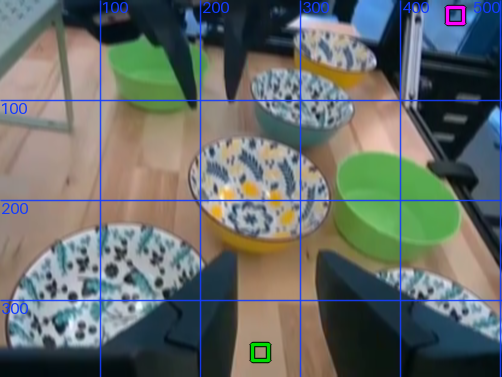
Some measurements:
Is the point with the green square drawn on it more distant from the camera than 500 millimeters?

no

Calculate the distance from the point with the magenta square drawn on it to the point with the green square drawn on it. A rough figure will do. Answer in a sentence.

That's roughly 4236 millimeters.

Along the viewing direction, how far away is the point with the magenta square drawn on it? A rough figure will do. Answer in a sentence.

The camera is 3672 millimeters from the point with the magenta square drawn on it.

